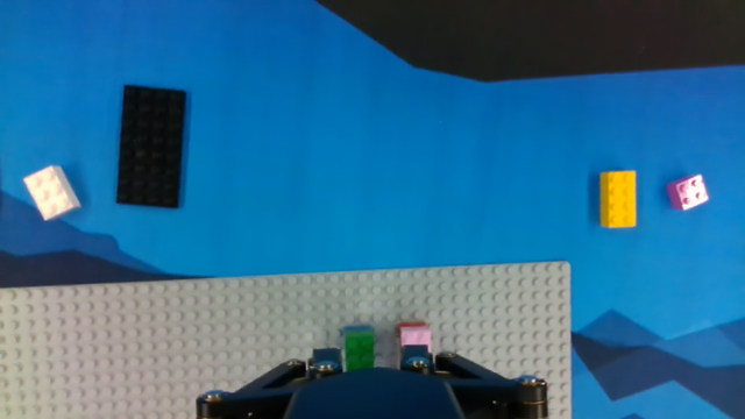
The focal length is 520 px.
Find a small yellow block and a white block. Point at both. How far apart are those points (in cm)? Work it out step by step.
Small yellow block: pixel (617, 180), depth ≈ 30.5 cm
White block: pixel (52, 193), depth ≈ 27.7 cm
Offset across the image ≈ 30.9 cm
Depth offset = 30.5 - 27.7 = 2.8 cm
Total distance = sqrt(offset across the image^2 + depth offset^2) = sqrt(30.9^2 + 2.8^2) = 31.0 cm
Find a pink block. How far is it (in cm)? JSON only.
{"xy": [687, 190], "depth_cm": 30.8}
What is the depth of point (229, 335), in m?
0.298
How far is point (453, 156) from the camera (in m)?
0.304
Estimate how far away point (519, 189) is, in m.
0.309
